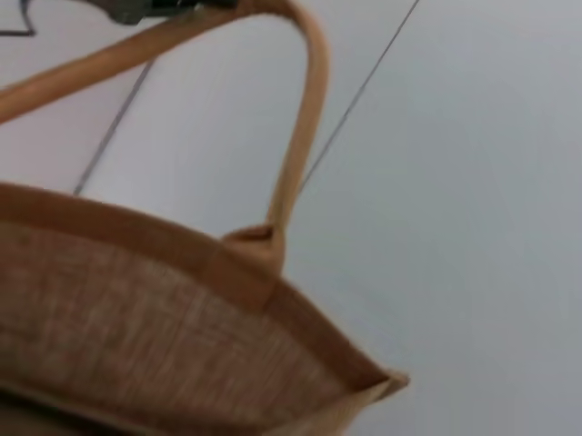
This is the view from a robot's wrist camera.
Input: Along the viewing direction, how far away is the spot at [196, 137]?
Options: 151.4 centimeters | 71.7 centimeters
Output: 71.7 centimeters
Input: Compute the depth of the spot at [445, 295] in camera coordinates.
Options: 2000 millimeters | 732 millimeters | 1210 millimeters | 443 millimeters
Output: 443 millimeters
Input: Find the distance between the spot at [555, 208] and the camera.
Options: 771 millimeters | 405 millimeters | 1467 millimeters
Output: 405 millimeters
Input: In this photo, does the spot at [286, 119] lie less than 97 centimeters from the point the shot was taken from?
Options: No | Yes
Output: Yes
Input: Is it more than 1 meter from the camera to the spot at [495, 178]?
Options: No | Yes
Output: No
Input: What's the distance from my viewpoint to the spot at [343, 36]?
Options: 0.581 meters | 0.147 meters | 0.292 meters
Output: 0.581 meters
